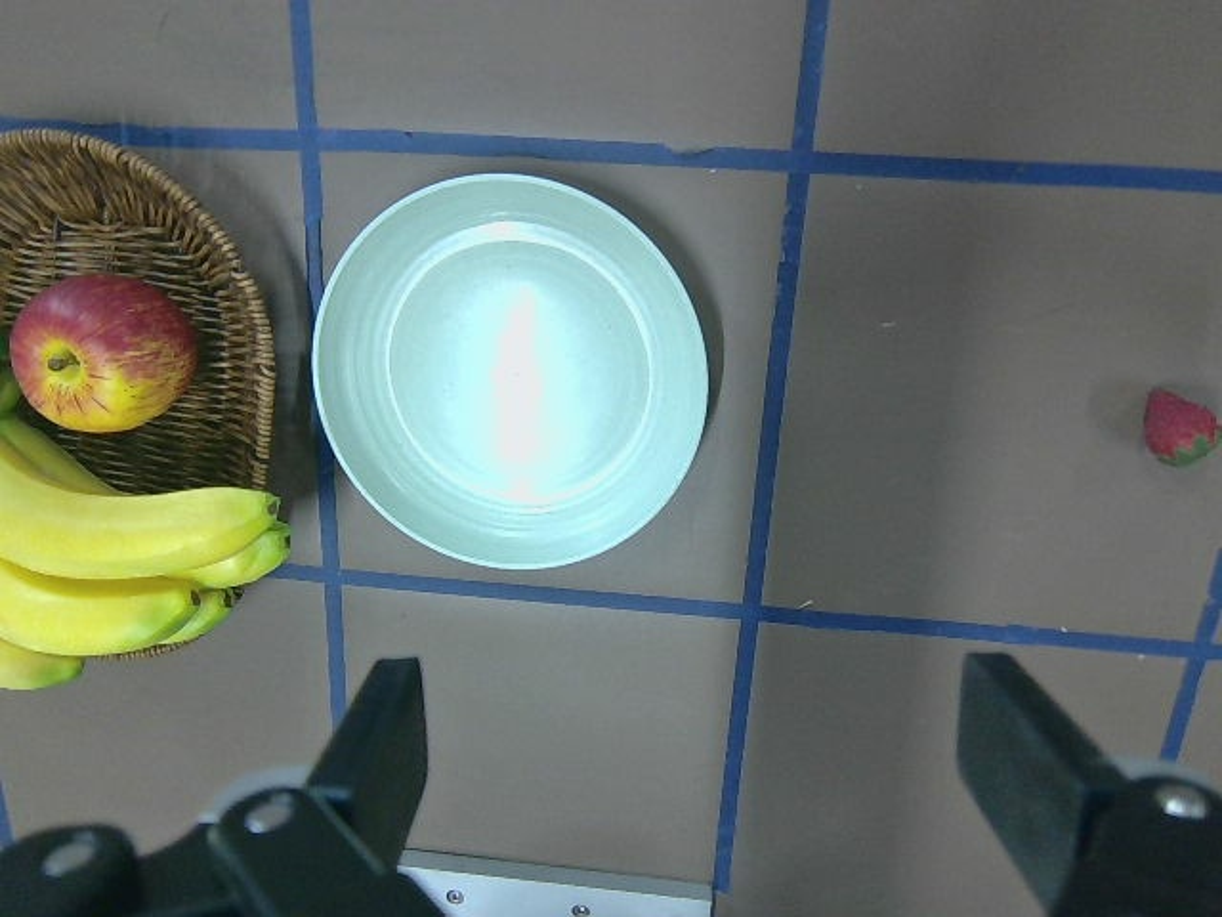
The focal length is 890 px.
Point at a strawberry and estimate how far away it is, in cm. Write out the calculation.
Pixel: (1180, 428)
Edges: (1163, 462), (1191, 401)
Size in the image = sqrt((1191 - 1163)^2 + (462 - 401)^2) = 67 px
Physical size: about 3.2 cm
Distance from the camera = focal length * physical size / size in the image = 890 * 3.2 / 67 = 42.5 cm
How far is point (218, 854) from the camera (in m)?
0.09
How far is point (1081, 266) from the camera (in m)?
0.42
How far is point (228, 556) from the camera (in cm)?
41.8
